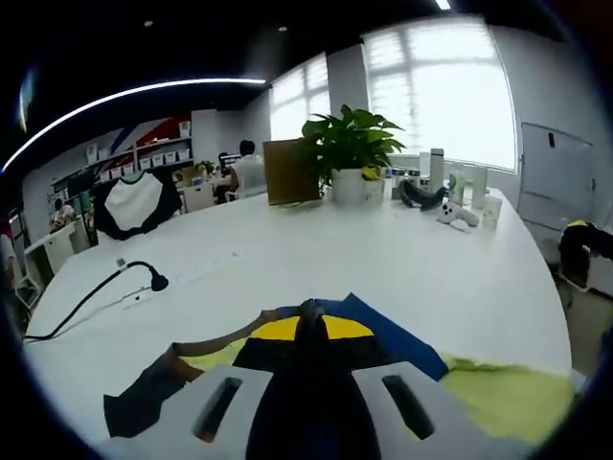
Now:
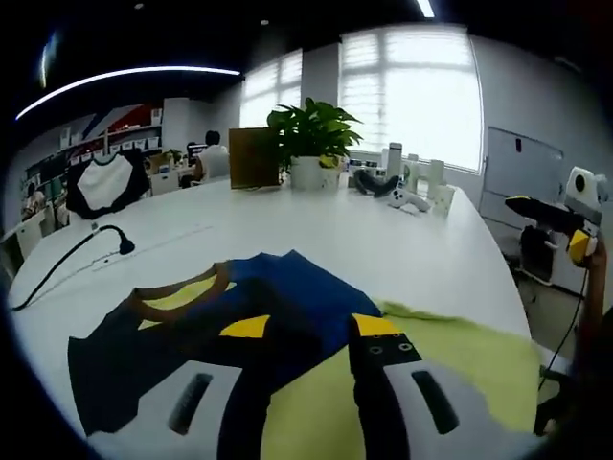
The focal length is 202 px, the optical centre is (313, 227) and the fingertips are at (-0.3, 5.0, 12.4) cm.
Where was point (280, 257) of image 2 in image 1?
[338, 304]
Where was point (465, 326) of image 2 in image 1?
[521, 372]
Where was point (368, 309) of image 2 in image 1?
[436, 367]
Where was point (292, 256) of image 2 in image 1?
[353, 303]
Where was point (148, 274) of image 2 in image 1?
[188, 315]
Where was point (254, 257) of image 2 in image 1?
[306, 302]
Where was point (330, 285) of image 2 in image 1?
[398, 339]
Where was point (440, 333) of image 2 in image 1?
[499, 383]
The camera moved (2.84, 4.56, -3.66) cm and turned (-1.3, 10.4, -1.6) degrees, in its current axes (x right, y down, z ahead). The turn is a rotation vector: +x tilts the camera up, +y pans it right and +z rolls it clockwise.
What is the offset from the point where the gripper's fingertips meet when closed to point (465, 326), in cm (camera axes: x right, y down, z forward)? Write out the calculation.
Match in image 1: (521, 372)
Lens distortion: too large to triangulate
Estimated depth ≈ 14.8 cm
Right of the camera ≈ 16.1 cm
Down from the camera ≈ 10.4 cm
Offset = (right, down, depth) - fingertips = (16.1, 10.4, 14.8) - (-0.3, 5.0, 12.4) = (16.4, 5.4, 2.4) cm
Would the fingertips close on that exact spot? no
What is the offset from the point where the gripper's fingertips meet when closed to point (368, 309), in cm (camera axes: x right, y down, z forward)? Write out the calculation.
Match in image 1: (436, 367)
Lens distortion: too large to triangulate
Estimated depth ≈ 17.8 cm
Right of the camera ≈ 5.3 cm
Down from the camera ≈ 7.8 cm
Offset = (right, down, depth) - fingertips = (5.3, 7.8, 17.8) - (-0.3, 5.0, 12.4) = (5.6, 2.8, 5.4) cm
Would the fingertips close on that exact spot? no
